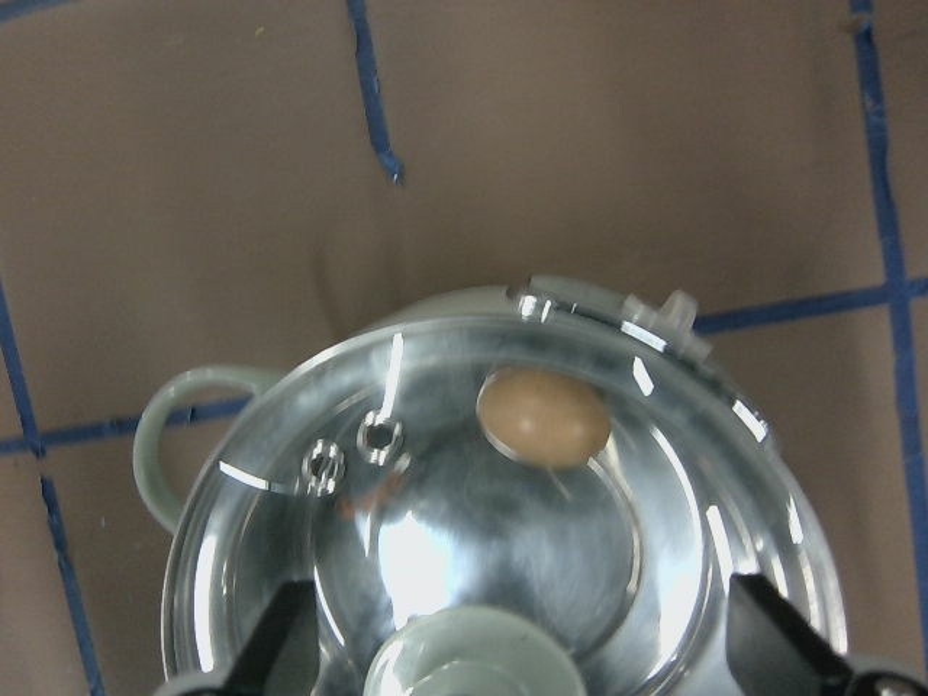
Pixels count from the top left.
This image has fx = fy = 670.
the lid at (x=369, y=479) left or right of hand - left
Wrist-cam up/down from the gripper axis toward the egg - up
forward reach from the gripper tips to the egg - 12.6cm
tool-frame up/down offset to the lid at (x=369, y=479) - 2.3cm down
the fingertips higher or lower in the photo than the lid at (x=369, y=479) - lower
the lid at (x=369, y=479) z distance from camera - 32.4cm
